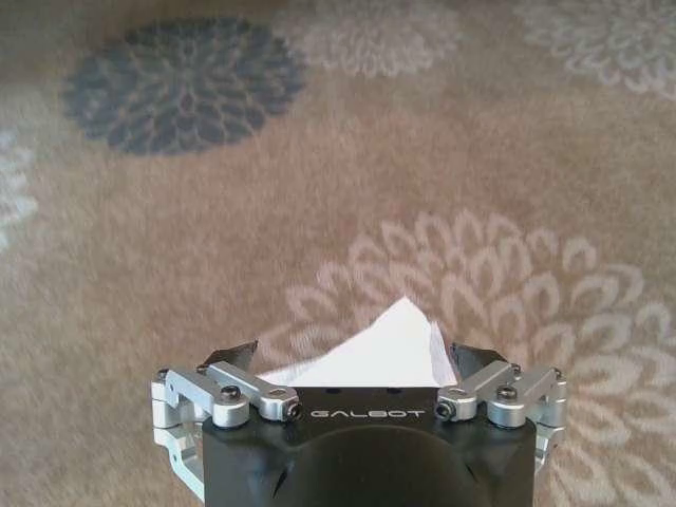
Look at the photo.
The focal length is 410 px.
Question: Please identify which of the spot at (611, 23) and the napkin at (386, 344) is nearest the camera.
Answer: The napkin at (386, 344).

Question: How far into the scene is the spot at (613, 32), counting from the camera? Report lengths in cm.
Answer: 72.9 cm.

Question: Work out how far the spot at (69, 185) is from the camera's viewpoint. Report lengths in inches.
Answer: 19.9 in.

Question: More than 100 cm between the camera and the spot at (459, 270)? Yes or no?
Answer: No.

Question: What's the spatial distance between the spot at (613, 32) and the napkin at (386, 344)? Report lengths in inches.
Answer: 29.7 in.

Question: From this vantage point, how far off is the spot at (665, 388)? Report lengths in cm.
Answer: 38.0 cm.

